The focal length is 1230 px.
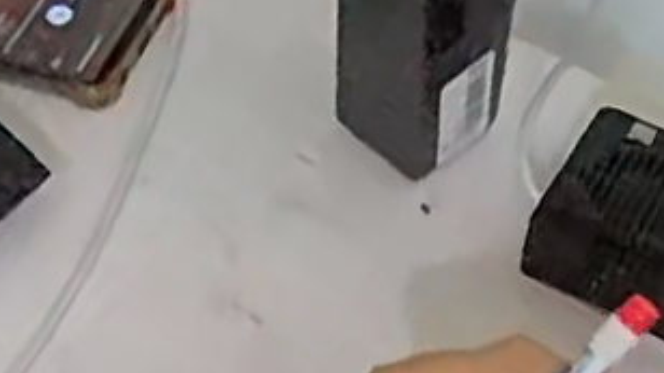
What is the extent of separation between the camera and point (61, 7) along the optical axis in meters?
0.554

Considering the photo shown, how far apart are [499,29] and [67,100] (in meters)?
0.188

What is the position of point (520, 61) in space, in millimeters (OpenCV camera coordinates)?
(86, -57, 562)

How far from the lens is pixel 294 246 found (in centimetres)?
48.3

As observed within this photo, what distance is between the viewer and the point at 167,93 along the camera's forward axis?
0.529 m

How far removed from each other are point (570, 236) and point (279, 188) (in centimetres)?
11.8

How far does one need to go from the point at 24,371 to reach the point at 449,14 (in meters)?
0.206

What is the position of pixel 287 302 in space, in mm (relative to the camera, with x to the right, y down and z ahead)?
(-17, 44, 470)

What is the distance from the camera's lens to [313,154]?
20.00 inches

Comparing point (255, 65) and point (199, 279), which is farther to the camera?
point (255, 65)

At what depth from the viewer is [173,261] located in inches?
18.99

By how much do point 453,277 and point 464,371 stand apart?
0.108 meters

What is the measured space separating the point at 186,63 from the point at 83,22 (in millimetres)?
53

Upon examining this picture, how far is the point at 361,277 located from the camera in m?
0.477

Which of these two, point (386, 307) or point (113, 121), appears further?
point (113, 121)

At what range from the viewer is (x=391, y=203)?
501mm

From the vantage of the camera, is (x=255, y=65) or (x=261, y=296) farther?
(x=255, y=65)

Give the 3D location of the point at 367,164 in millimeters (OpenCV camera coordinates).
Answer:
(15, -9, 506)

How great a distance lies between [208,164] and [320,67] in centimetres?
6.6

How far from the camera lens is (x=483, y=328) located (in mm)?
466

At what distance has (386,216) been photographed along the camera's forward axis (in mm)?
498
